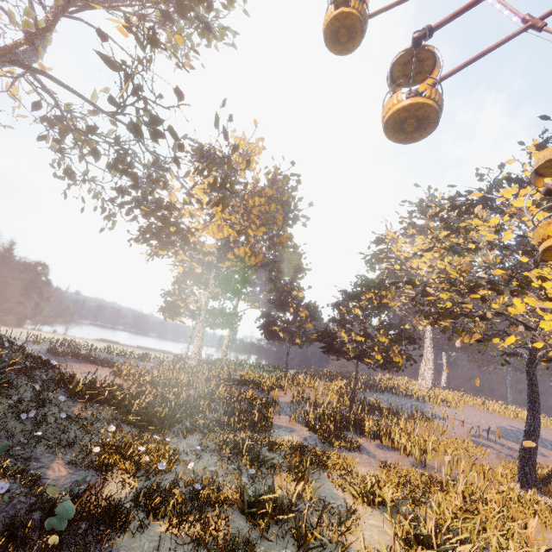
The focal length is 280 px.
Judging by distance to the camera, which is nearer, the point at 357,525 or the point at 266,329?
the point at 357,525

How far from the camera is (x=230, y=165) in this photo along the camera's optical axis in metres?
16.0

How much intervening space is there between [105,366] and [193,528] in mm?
26291

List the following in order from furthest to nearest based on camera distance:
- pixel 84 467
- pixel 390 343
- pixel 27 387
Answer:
pixel 390 343 → pixel 27 387 → pixel 84 467

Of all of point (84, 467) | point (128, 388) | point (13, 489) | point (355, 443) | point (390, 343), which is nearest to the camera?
point (13, 489)

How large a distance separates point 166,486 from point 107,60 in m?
16.8

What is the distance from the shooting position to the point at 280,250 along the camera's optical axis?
1256 inches

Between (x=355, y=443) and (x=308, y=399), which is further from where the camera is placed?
(x=308, y=399)

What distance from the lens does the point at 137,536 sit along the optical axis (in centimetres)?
692

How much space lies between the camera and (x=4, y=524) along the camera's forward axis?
635cm

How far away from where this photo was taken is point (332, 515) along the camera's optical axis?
9.02m

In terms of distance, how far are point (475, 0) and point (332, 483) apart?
57.2 ft

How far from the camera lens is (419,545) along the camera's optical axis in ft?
26.0

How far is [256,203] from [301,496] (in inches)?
1082

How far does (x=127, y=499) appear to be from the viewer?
318 inches

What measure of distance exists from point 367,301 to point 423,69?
57.0ft

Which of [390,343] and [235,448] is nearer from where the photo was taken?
[235,448]

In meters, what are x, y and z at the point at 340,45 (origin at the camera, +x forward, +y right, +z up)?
(11.31, 2.63, 9.46)

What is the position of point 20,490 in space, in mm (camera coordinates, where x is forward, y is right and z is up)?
(7055, -6537, -5478)

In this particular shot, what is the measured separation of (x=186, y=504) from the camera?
26.5 feet

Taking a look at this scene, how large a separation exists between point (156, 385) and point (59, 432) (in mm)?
11372

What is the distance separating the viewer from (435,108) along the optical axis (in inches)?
314

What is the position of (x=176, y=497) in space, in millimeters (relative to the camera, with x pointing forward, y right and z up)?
(7984, -2882, -6400)
